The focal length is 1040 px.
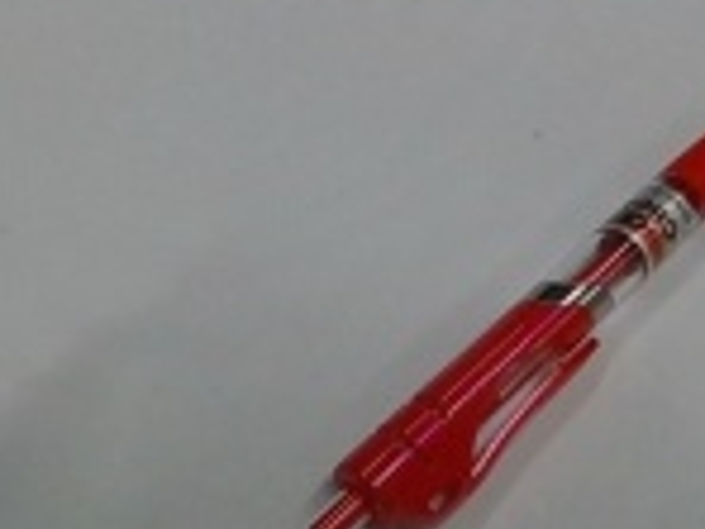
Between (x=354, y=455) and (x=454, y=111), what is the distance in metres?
0.09

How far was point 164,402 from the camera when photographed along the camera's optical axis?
0.560 ft

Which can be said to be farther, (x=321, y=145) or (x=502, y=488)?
(x=321, y=145)

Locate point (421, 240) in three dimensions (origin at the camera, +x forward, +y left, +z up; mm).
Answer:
(195, -13, 5)

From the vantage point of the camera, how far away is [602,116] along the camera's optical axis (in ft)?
0.72

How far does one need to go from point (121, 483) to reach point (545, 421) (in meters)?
0.07

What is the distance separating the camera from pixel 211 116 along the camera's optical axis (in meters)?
0.21

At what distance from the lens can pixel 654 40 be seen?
236 mm

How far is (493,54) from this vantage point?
230 millimetres

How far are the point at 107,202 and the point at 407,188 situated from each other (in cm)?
5.8

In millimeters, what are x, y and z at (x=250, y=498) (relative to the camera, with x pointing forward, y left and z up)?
(161, 16, -36)

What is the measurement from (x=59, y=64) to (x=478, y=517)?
0.422 feet

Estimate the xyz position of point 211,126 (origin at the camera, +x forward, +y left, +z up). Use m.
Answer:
(0.210, 0.029, 0.029)

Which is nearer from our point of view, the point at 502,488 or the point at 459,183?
the point at 502,488

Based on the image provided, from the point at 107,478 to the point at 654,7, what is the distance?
0.17 m

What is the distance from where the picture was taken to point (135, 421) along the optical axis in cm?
16.8

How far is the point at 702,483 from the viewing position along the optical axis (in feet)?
0.55

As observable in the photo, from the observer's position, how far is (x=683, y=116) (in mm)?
221

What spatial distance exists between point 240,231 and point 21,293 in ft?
0.13

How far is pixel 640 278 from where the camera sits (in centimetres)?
18.9
